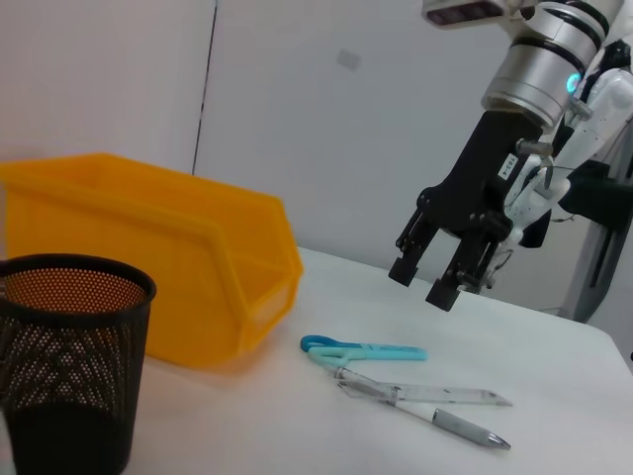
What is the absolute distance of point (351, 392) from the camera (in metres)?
0.475

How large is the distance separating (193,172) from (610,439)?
64.2cm

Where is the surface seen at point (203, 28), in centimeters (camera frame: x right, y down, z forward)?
(-14.4, -28.7, 82.3)

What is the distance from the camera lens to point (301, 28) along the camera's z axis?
81.5 cm

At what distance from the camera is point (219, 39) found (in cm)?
84.6

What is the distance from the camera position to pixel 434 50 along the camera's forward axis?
30.75 inches

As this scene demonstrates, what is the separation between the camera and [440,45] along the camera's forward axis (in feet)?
2.553

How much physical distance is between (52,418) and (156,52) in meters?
0.529

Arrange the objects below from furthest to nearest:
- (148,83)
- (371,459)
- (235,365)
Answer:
(148,83)
(235,365)
(371,459)

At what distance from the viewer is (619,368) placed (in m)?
0.641

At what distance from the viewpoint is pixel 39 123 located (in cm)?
56.1

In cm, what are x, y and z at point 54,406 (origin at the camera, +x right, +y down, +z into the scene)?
(-12.5, 8.2, 29.8)

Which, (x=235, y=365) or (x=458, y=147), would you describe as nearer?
(x=235, y=365)

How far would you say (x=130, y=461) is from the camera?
34.8cm

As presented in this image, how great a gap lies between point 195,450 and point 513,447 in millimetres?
232

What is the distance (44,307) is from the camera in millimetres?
349

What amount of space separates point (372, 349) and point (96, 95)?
1.262 feet

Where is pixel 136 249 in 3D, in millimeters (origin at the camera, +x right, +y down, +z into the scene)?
(-124, 7, 433)

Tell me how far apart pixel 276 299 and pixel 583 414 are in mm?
280

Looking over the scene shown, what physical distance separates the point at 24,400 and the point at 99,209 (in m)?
0.167

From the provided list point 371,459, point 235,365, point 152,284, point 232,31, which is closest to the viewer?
point 152,284

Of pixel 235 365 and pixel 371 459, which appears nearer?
pixel 371 459

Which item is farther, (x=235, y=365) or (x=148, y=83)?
(x=148, y=83)
